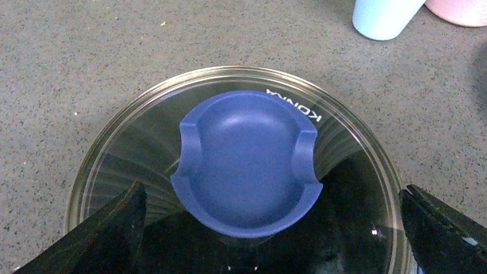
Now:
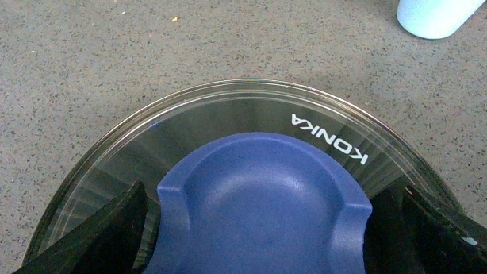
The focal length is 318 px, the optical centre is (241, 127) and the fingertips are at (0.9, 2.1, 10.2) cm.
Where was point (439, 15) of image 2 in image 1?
[385, 21]
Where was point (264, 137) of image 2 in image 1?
[245, 94]
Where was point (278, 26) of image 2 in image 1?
[254, 30]
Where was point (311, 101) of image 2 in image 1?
[281, 82]
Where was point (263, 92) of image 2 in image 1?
[243, 76]
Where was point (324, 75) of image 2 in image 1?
[293, 70]
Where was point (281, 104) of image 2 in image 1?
[257, 84]
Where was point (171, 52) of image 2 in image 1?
[161, 52]
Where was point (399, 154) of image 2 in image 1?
[350, 123]
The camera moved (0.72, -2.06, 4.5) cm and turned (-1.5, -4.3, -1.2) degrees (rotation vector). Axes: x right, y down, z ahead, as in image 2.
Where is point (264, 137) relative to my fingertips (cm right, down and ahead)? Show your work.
In image 1: (245, 94)
Lens distortion: small
Corrected for the turn = (245, 94) rotated by (1.5, 4.3, 1.2) degrees = (270, 86)
Shift in y = 86 - 137 = -51 px
Pixels from centre = 86 - 127 = -41 px
Depth = (focal length * move down - pixels from centre * move ahead) / shift = (318 * (-2.06) - (-41) * 4.5) / (-51) = (-655.08 - (-184.5)) / (-51) = -470.58 / (-51) = 9.2 cm
Right of the camera = (x - centre x) * depth / focal length = (264 - 241) * 9.2 / 318 = 0.7 cm
Down from the camera = (y - centre y) * depth / focal length = (137 - 127) * 9.2 / 318 = 0.3 cm
From the fingertips = (right, down, depth) - fingertips = (0.7, 0.3, 9.2) - (0.9, 2.1, 10.2) = (-0.2, -1.8, -1.0) cm
Would the fingertips close on that exact spot? no
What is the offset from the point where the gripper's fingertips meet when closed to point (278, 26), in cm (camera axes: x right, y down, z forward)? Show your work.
In image 1: (254, 30)
Lens distortion: small
Corrected for the turn = (254, 30) rotated by (1.5, 4.3, 1.2) degrees = (280, 21)
Shift in y = 21 - 26 = -5 px, too small to triangulate
Depth: about 30.8 cm
Right of the camera: about 3.7 cm
Down from the camera: about -9.9 cm
From the fingertips = (right, down, depth) - fingertips = (3.7, -9.9, 30.8) - (0.9, 2.1, 10.2) = (2.8, -12.0, 20.6) cm
Would the fingertips close on that exact spot? no
